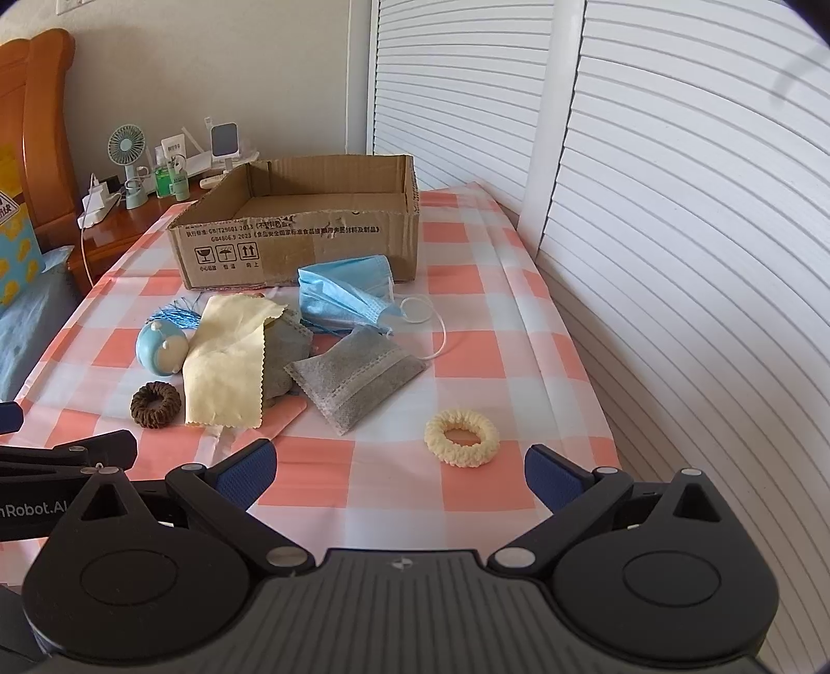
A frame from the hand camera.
> In the camera's image, would moving the grey pouch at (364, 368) straight to the left head it toward the blue round toy?
yes
> Compared with the spot now at the image centre, does the brown scrunchie slip out of the picture later or earlier when the camera turns left?
later
> On a slide of this picture viewed from its printed side, which way from the grey pouch is the blue round toy, right or left?
left
> Where, right or left, would the cardboard box at (232, 244) be in a top-bottom flipped copy of the picture?
left
